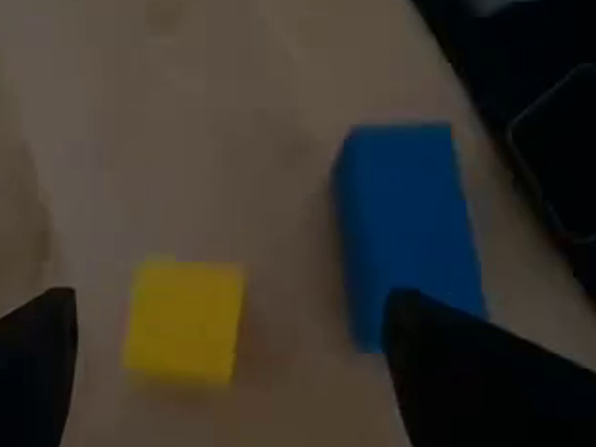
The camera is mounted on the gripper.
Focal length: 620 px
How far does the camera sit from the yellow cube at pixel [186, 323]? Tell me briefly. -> Approximately 6.3 inches.
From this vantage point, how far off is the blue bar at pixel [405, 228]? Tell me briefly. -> Around 7.0 inches.
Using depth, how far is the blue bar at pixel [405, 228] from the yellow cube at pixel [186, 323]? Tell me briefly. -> Approximately 2.6 inches.
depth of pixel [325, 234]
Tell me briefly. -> Depth: 8.0 inches.
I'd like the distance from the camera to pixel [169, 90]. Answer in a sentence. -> That's 8.4 inches.
